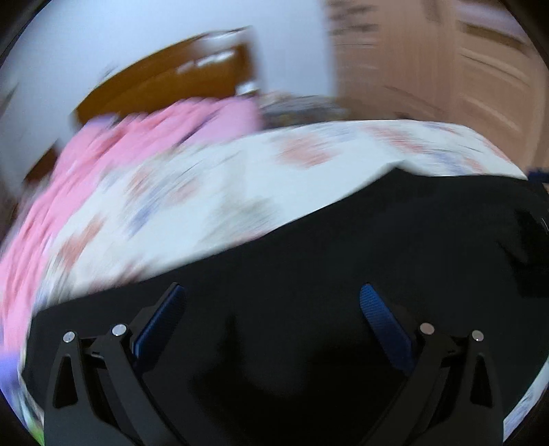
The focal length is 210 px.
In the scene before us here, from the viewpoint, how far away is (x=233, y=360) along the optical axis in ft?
0.40

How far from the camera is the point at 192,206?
0.27 meters

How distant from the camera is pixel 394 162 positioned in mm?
270

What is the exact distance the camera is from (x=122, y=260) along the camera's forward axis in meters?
0.23

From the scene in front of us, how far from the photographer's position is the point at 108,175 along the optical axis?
1.351ft

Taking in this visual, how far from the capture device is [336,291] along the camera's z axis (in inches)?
5.61

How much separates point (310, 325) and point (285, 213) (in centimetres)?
13.1

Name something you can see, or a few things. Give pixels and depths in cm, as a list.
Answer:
- floral bedspread (213, 192): 27.8 cm

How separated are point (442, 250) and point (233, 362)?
0.19 meters

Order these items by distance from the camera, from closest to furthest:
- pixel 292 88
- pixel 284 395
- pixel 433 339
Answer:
pixel 433 339 → pixel 284 395 → pixel 292 88

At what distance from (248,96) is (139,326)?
1504 mm

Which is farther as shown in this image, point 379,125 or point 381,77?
point 381,77

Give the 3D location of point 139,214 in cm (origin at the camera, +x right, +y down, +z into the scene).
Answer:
(-22.0, -1.9, 29.5)

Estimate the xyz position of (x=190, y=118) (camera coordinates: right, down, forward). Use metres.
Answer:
(-0.426, -0.551, 0.919)

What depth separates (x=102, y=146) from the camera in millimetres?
817

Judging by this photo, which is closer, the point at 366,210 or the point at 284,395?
the point at 284,395

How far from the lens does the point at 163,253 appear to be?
0.22m

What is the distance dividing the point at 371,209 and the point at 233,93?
147.5 cm
